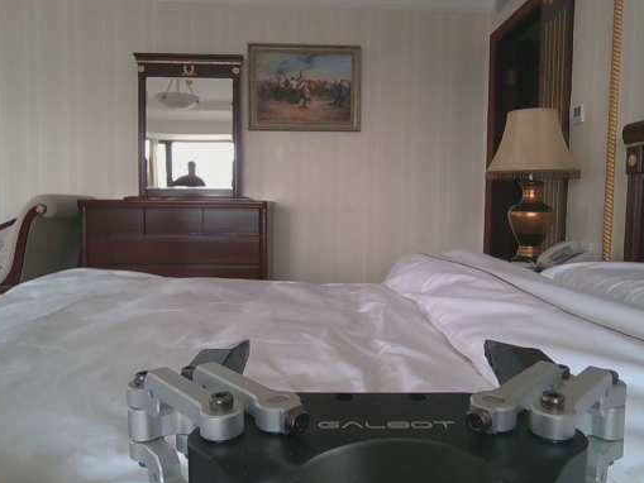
<question>So which is further, pixel (12, 472) or pixel (405, 372)?</question>
<answer>Pixel (405, 372)</answer>
<question>What is the depth value of pixel (92, 230)?</question>
<answer>Around 3.07 m</answer>
<question>Seen from the camera, which is farther off, pixel (621, 156) or pixel (323, 200)?</question>
<answer>Pixel (323, 200)</answer>
<question>How far into the scene is pixel (610, 22), counting from the camera?</question>
<answer>Around 2.03 m</answer>
<question>what depth is pixel (540, 170) at</question>
<answer>Around 2.15 m</answer>
